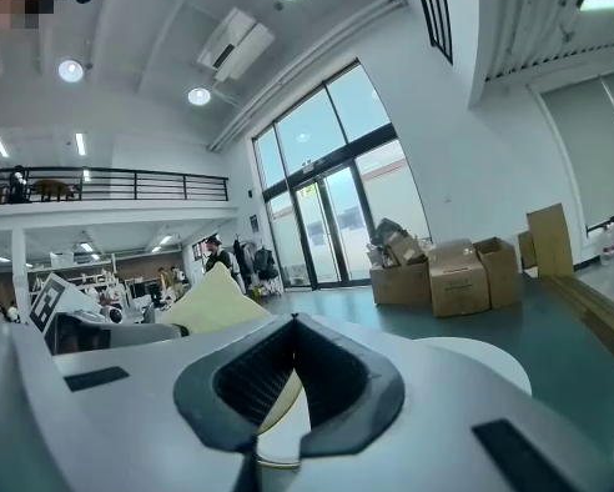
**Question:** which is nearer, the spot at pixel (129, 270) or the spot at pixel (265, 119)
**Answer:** the spot at pixel (265, 119)

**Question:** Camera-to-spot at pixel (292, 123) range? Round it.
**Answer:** 13 feet

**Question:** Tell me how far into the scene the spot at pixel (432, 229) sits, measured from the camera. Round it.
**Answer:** 9 feet

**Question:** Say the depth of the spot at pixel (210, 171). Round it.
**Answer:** 16 feet

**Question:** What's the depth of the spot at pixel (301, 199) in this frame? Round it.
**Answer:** 14 feet

